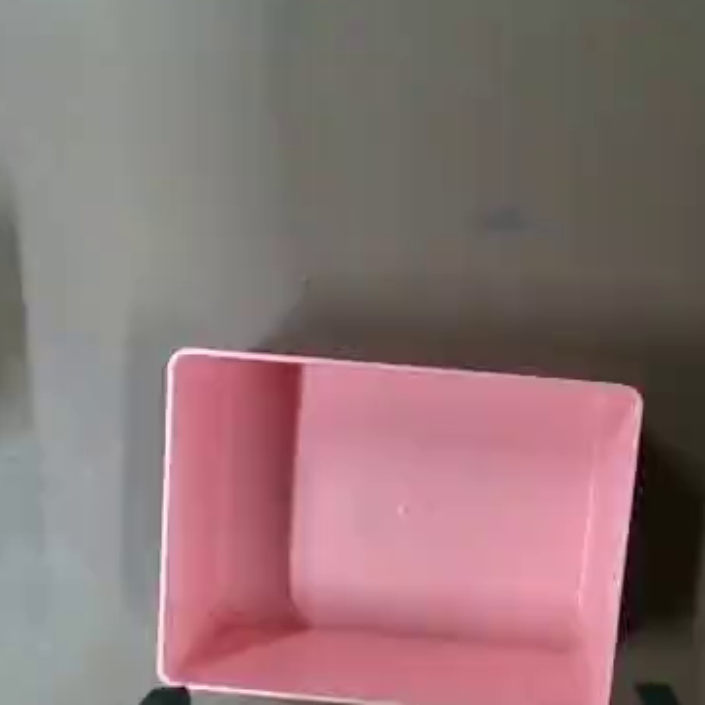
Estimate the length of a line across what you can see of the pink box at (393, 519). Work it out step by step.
Physical size ≈ 25.7 cm
Edge pixels: (377, 704), (407, 367)
Size in the image = √((407 - 377)² + (704 - 367)²) = 338 px
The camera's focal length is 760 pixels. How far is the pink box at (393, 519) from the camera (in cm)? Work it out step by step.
Distance from the camera = focal length · physical size / size in the image = 760 · 25.7 / 338 = 57.8 cm
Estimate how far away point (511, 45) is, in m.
0.578
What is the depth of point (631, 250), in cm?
59.2
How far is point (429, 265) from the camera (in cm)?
59.6
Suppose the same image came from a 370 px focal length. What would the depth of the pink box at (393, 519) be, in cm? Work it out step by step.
Distance from the camera = focal length · physical size / size in the image = 370 · 25.7 / 338 = 28.1 cm
